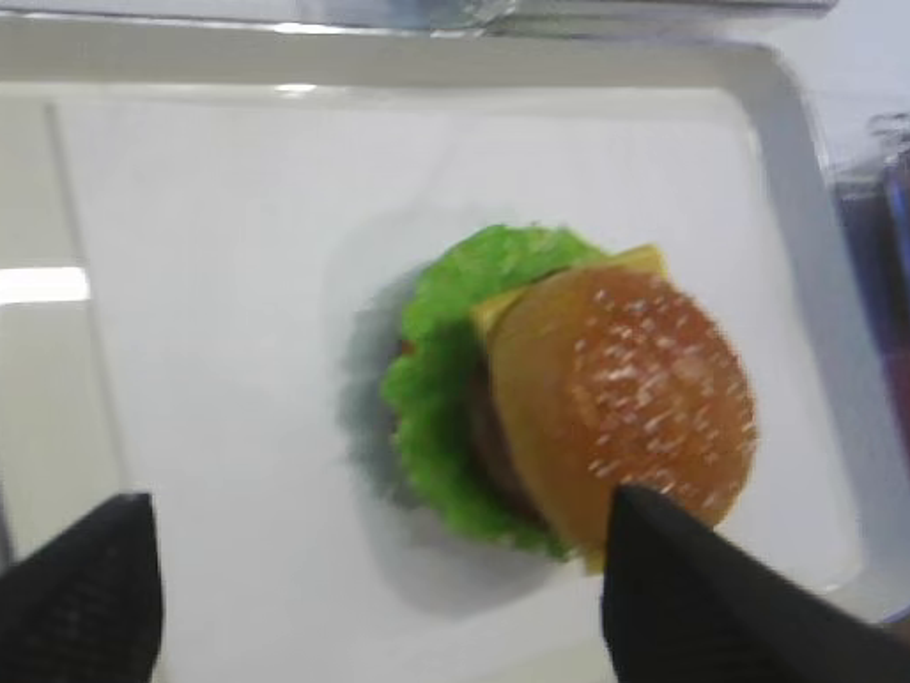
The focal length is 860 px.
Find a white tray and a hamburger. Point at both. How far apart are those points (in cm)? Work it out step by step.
White tray: at (160, 353), depth ≈ 25.7 cm
Hamburger: at (593, 409), depth ≈ 23.8 cm
Gap in the image plane ≈ 12.5 cm
Depth gap = 25.7 − 23.8 = 1.9 cm
Total distance = √(gap in the image plane² + depth gap²) = √(12.5² + 1.9²) = 12.6 cm
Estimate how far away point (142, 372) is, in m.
0.25
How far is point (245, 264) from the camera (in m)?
0.27
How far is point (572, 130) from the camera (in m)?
0.34
